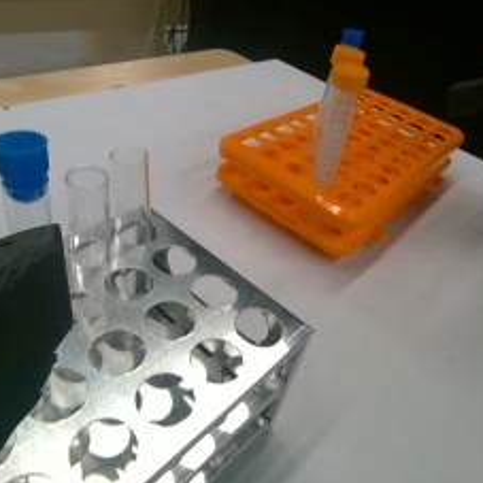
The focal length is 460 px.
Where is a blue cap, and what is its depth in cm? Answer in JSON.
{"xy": [20, 145], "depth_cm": 14.2}
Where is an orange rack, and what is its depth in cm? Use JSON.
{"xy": [401, 141], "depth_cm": 41.2}
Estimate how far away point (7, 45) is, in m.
1.565
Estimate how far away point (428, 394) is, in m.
0.260
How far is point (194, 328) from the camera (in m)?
0.169
